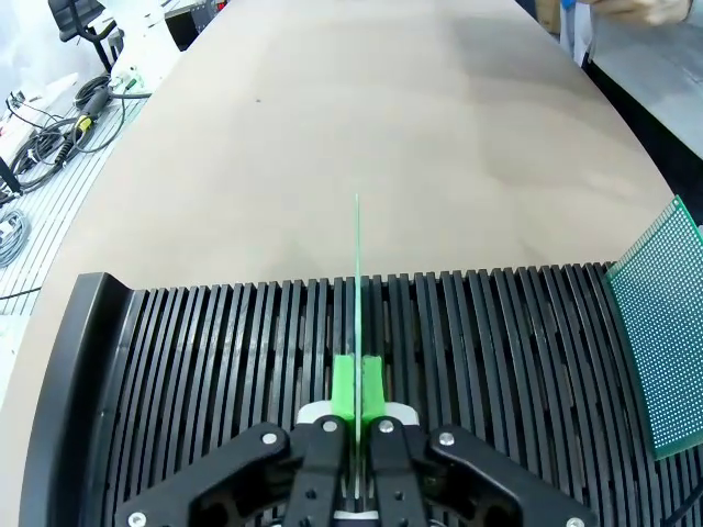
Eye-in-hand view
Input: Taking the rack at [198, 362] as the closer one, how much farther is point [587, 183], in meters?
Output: about 0.074 m
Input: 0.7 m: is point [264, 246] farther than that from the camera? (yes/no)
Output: no
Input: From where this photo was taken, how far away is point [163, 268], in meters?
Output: about 0.283 m
